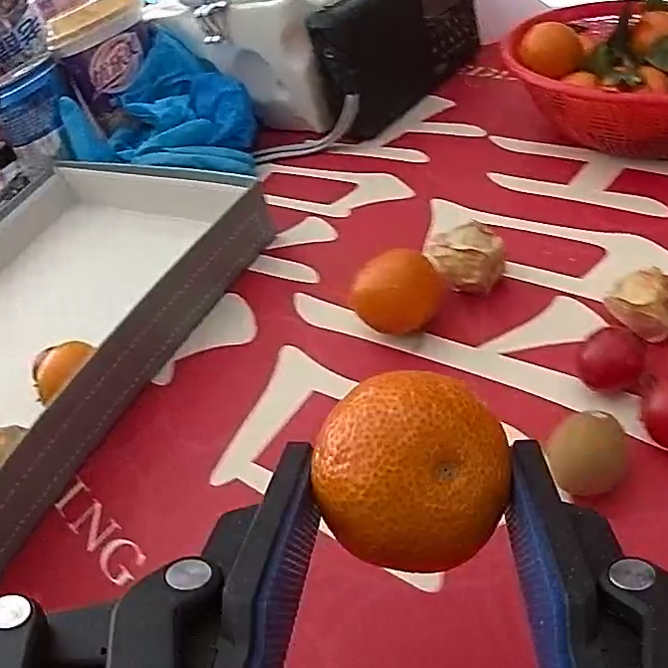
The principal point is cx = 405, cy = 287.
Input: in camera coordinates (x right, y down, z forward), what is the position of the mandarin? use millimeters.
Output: 0, 28, 99
